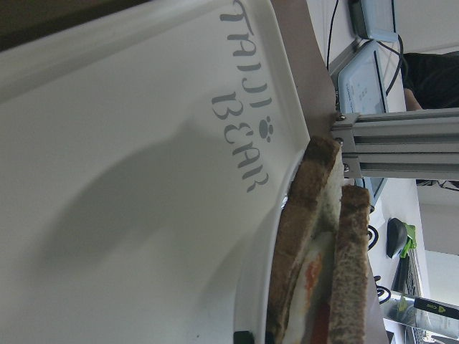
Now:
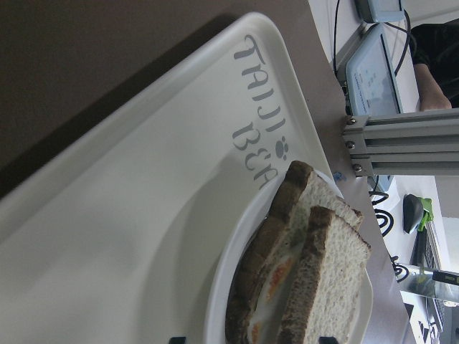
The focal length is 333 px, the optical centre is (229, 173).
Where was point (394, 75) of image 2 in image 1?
[385, 95]
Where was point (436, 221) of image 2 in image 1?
[419, 251]
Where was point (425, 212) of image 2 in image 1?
[409, 239]
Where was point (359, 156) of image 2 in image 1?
[347, 155]
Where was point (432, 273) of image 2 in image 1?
[413, 300]
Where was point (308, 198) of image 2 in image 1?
moved
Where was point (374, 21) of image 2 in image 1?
[368, 38]
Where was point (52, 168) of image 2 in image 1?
out of view
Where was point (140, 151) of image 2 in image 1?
[101, 90]
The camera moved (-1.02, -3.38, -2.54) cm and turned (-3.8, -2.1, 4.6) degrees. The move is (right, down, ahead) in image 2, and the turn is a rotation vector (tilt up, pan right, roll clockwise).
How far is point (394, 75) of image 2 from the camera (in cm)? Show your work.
In image 1: (385, 95)
Lens distortion: small
Corrected for the turn = (385, 95) rotated by (3.8, 2.1, -4.6) degrees = (395, 56)
Parallax in y = 56 − 75 = -19 px
Pixels from centre = 56 − 173 = -117 px
Depth = (focal length × move down − pixels from centre × move ahead) / parallax = (333 × (-3.38) − (-117) × (-2.54)) / (-19) = (-1125.54 − 297.18) / (-19) = -1422.72 / (-19) = 74.9 cm
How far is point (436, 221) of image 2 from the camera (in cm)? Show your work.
In image 1: (419, 251)
Lens distortion: small
Corrected for the turn = (419, 251) rotated by (3.8, 2.1, -4.6) degrees = (438, 213)
Parallax in y = 213 − 221 = -8 px, too small to triangulate
Depth by eye ≈ 115.1 cm
